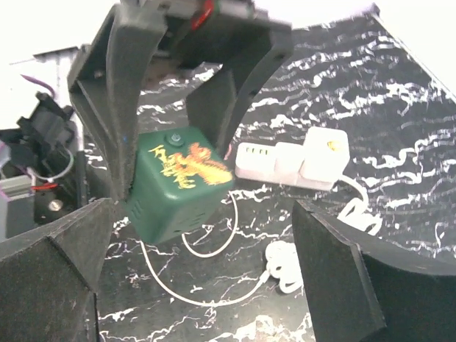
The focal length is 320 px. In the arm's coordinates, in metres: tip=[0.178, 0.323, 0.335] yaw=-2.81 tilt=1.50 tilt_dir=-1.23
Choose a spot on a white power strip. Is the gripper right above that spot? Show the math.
White power strip: at (307, 165)
Going straight down, the gripper lands at: (215, 327)
Gap right in the image ~ 0.135 m
Gap up in the image ~ 0.200 m
Image right, in the arm's axes = (cos(yaw), sin(yaw)) = (cos(-2.81), sin(-2.81)) = (-0.946, -0.326)
Image up, in the arm's axes = (-sin(yaw), cos(yaw)) = (0.326, -0.946)
Move = gap right * image right + gap up * image up = 0.135 * (-0.946, -0.326) + 0.200 * (0.326, -0.946) = (-0.063, -0.233) m
Goal = tip + move = (0.178, 0.323) + (-0.063, -0.233) = (0.115, 0.090) m
Distance to move = sqrt((-0.063)**2 + (-0.233)**2) = 0.241 m
Lined up (within 0.02 m)? 0.241 >= 0.02, so no
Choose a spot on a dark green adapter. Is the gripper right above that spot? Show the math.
Dark green adapter: at (183, 182)
Going straight down, the gripper lands at: (215, 327)
Gap right in the image ~ -0.012 m
Gap up in the image ~ 0.032 m
Image right, in the arm's axes = (cos(yaw), sin(yaw)) = (cos(-2.81), sin(-2.81)) = (-0.946, -0.326)
Image up, in the arm's axes = (-sin(yaw), cos(yaw)) = (0.326, -0.946)
Move = gap right * image right + gap up * image up = -0.012 * (-0.946, -0.326) + 0.032 * (0.326, -0.946) = (0.022, -0.026) m
Goal = tip + move = (0.178, 0.323) + (0.022, -0.026) = (0.200, 0.297) m
Distance to move = sqrt(0.022**2 + (-0.026)**2) = 0.034 m
Lined up (within 0.02 m)? 0.034 >= 0.02, so no
